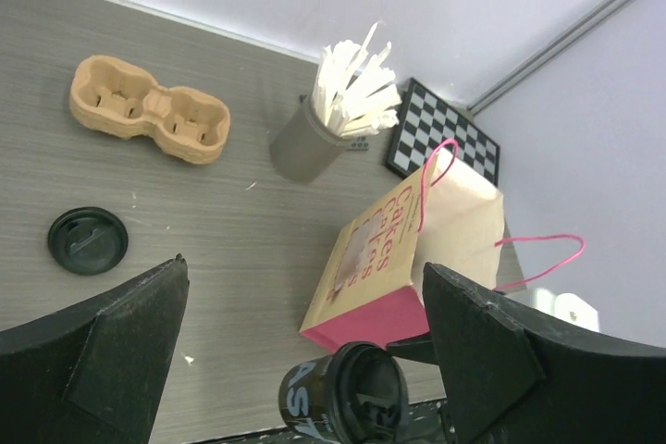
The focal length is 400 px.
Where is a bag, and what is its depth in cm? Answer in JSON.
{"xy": [407, 233], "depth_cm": 45.7}
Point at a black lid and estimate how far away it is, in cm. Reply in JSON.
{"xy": [89, 236], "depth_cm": 52.2}
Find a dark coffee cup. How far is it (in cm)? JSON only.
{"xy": [341, 392], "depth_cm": 30.3}
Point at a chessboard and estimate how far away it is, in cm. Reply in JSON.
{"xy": [432, 122], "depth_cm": 97.3}
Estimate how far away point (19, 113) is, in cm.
54.7
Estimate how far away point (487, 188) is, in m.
0.54
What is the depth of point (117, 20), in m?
0.68
